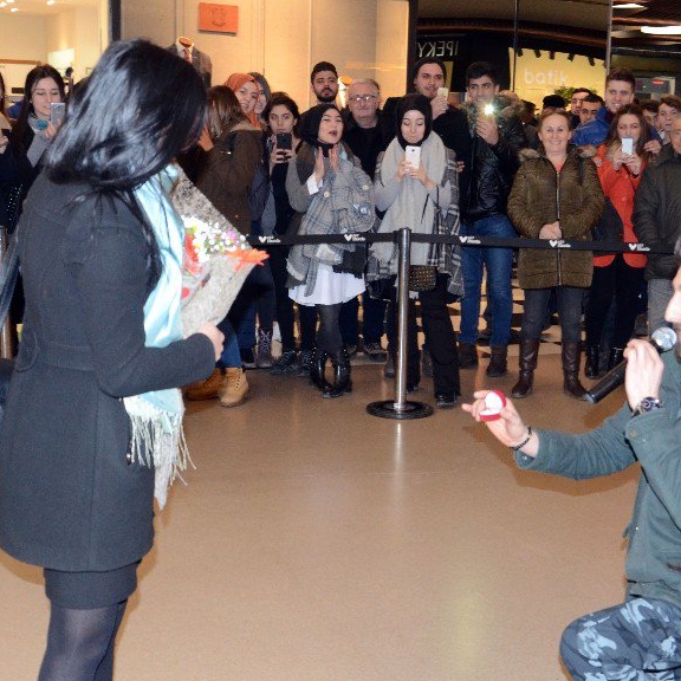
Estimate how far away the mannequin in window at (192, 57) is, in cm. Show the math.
Edge pixels: (172, 43), (211, 85)
Physical span: about 36.0 cm
Span in the image = sqrt((211 - 172)^2 + (85 - 43)^2) = 57 px
Focal length: about 1210 px
Depth = focal length * physical span / span in the image = 1210 * 36.0 / 57 = 764.2 cm
